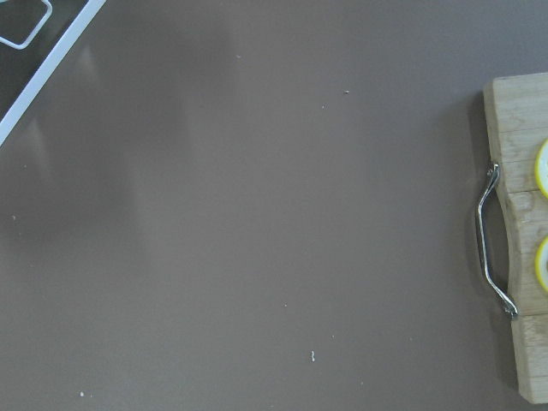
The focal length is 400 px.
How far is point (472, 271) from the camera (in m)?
0.31
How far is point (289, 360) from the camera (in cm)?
31.4
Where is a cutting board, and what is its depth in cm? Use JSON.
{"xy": [517, 145], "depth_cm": 29.2}
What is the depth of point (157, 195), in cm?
32.4
